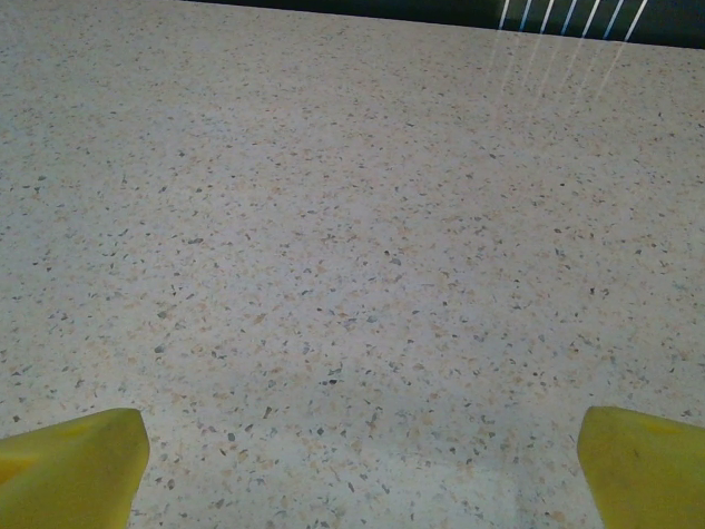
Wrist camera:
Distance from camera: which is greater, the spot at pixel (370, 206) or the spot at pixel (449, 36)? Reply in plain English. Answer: the spot at pixel (449, 36)
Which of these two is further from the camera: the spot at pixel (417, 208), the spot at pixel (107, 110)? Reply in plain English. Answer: The more distant is the spot at pixel (107, 110).
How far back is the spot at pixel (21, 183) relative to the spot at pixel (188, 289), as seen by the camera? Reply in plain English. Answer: Something like 4.2cm.
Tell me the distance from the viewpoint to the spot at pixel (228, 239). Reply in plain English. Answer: Looks like 22.3cm.
